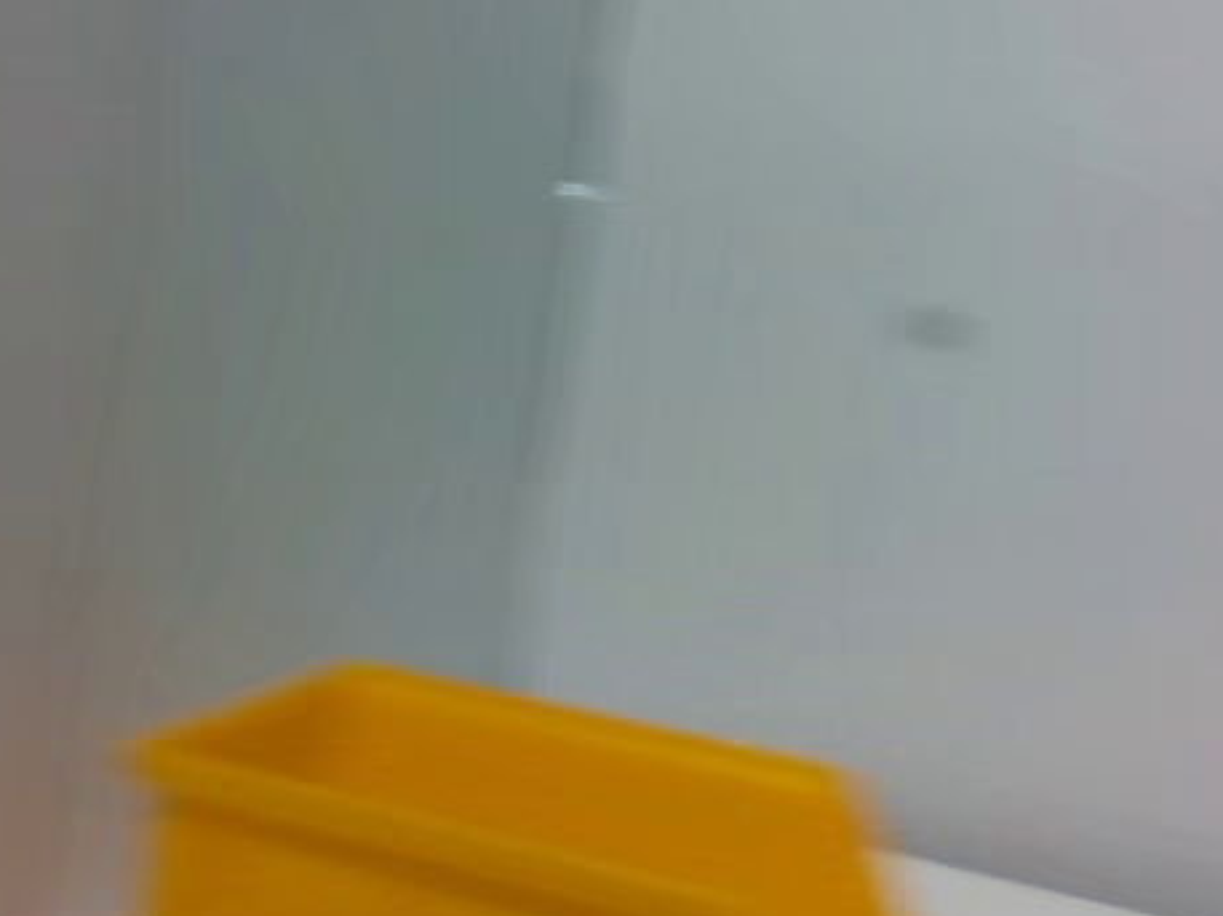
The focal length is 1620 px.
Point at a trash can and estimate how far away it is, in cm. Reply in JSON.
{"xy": [500, 850], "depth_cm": 43.3}
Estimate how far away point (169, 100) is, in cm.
59.0
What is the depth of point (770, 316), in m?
0.881
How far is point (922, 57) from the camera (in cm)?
84.3
